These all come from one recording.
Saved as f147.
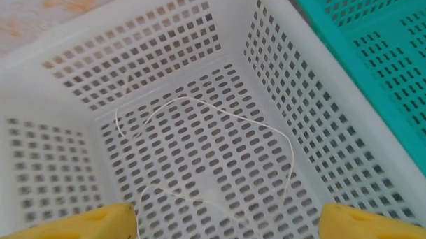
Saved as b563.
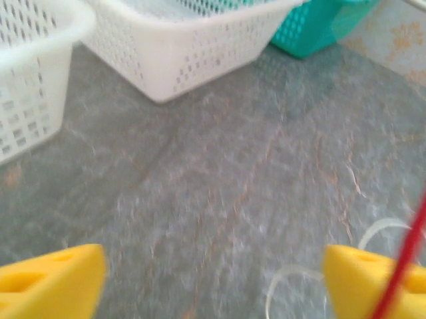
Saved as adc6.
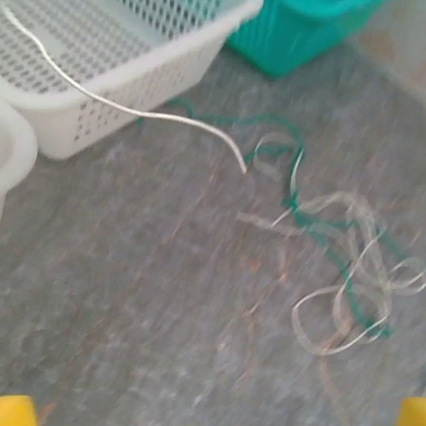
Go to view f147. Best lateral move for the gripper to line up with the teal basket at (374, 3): right.
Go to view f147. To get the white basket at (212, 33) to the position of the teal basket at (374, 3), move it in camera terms 7 inches right, 2 inches up and 0 inches forward.
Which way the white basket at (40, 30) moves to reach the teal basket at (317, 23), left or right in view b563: right.
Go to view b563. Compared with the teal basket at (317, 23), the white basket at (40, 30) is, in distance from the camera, closer.
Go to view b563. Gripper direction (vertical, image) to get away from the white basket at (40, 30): down.
